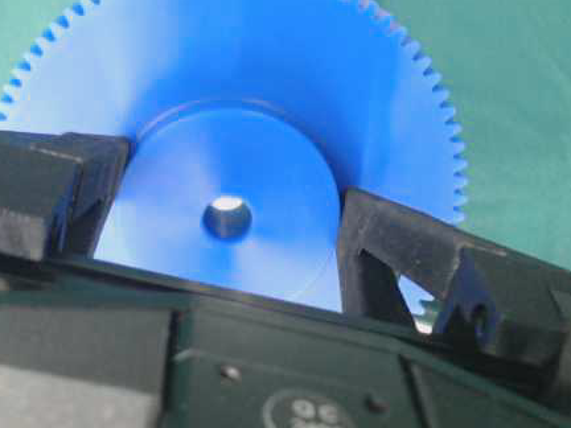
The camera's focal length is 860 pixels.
For this image, determine the depth of the spot at 128,321. Answer: 3.9in
For this image, determine the depth of the spot at 357,53. Answer: 7.1in
For this image, determine the depth of the spot at 491,5. Answer: 12.9in
For this image, determine the depth of the spot at 144,427. Answer: 3.4in
For this image, determine the depth of the spot at 381,177. Answer: 7.4in
For this image, determine the depth of the spot at 370,29. Answer: 7.0in
What depth would a depth sensor at the camera report for the spot at 230,349? Answer: 3.8in
Measure how far the spot at 144,427 and the spot at 128,321 are from each other. Answer: 0.6in
